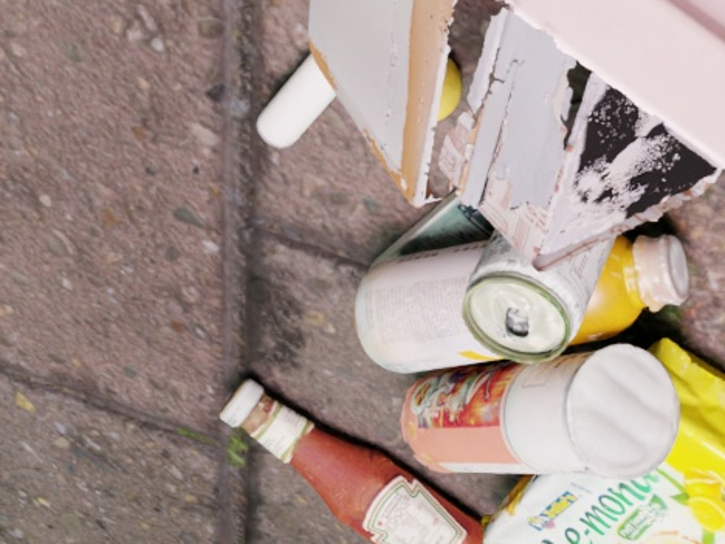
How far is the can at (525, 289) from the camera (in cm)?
72.3
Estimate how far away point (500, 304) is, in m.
0.763
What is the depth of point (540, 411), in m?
0.800
